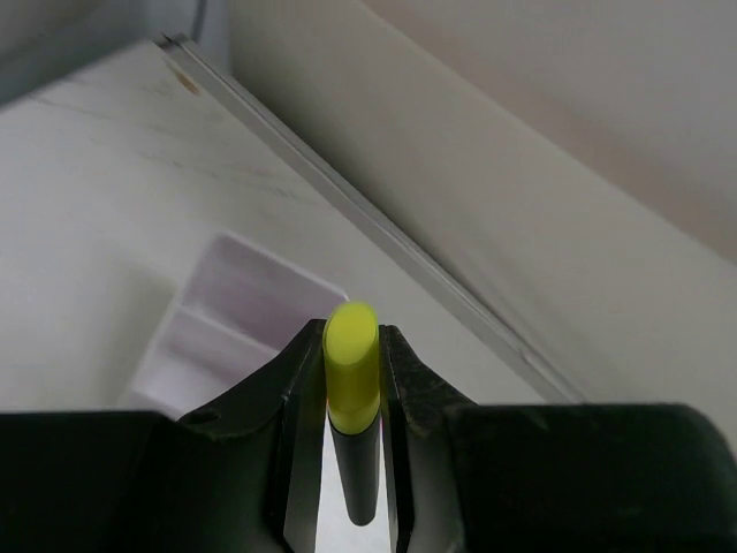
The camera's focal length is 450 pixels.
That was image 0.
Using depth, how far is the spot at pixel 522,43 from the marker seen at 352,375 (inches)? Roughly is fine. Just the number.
12
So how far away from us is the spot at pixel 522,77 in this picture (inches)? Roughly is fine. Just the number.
13
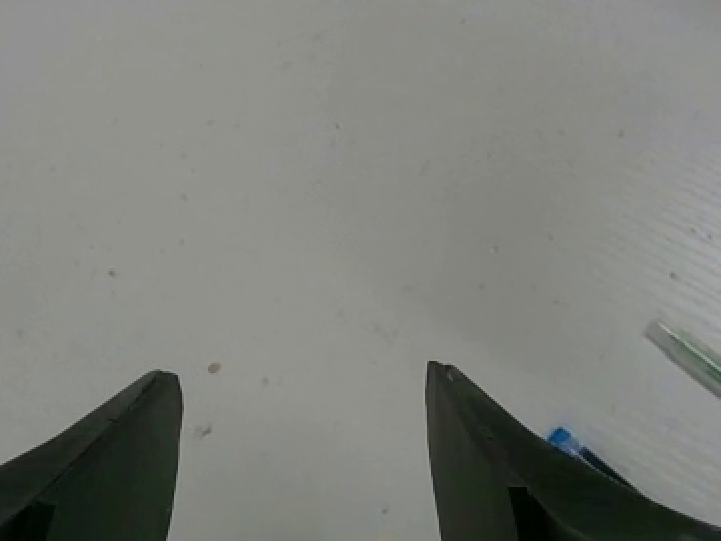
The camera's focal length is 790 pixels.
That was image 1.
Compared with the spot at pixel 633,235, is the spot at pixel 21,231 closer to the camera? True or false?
False.
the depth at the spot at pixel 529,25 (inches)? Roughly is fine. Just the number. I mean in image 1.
13
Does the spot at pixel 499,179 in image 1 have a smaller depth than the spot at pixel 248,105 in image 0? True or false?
True.
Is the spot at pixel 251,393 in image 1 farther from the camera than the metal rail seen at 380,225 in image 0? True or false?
False.
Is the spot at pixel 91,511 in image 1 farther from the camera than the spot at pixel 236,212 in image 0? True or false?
False.
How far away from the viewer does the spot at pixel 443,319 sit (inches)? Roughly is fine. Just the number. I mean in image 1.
12
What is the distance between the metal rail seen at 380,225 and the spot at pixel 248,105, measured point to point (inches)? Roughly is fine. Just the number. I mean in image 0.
7
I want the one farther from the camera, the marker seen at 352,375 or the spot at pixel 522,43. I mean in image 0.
spot at pixel 522,43
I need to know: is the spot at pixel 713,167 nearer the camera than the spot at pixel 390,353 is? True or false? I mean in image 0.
False.
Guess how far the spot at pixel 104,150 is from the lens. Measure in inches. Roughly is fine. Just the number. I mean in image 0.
15
